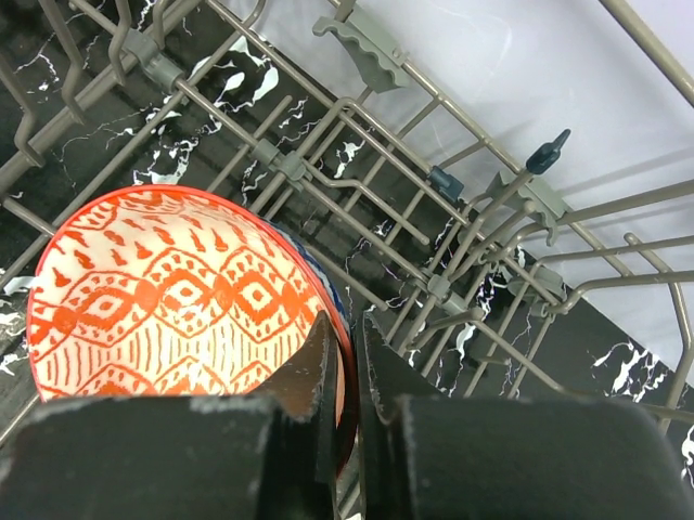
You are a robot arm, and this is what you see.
I need to know which is nearer the camera, point x=81, y=26 or point x=592, y=270.
point x=81, y=26
What is the depth value of point x=653, y=192? (in cm) Digits only.
17.0
Estimate the real-world distance between point x=339, y=291 and point x=136, y=307. (in cm) Digits only.
11.6
Tell me the distance between point x=653, y=192 and point x=226, y=93. (in cm) Digits only.
22.1
Which has the lower depth value, point x=226, y=93 or point x=136, y=307?
point x=136, y=307
Point x=592, y=270 to point x=81, y=26, how far? (in cm) Digits only.
32.5
What's the depth to point x=435, y=180? (in cm) Digits only.
24.3
Find the distance between point x=339, y=291 and the camera. (in cm) Digits only.
25.4
